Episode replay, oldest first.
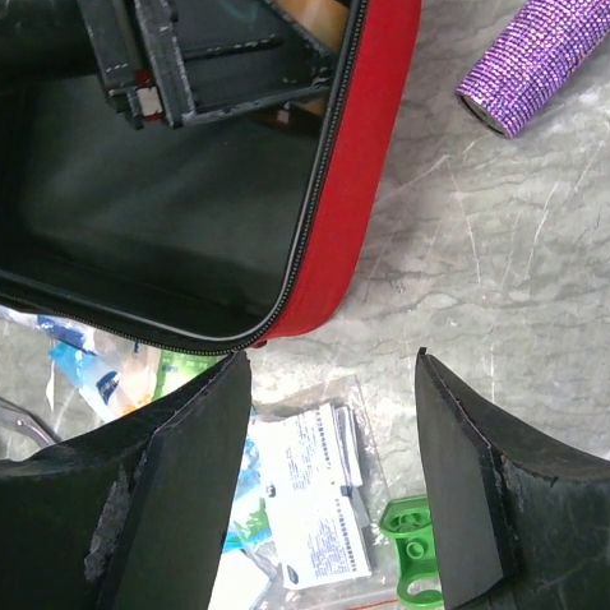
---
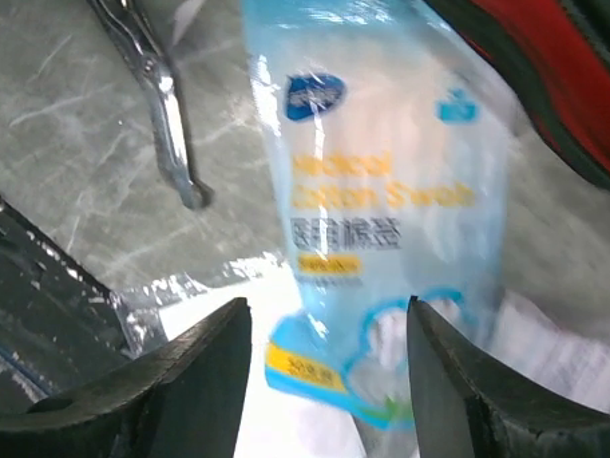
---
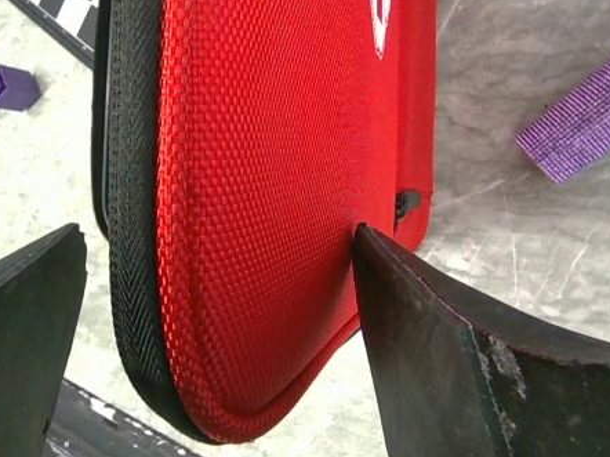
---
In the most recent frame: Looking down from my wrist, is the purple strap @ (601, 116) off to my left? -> no
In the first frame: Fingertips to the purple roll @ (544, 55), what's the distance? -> 169 mm
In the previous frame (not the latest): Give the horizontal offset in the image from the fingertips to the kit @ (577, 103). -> right by 61 mm
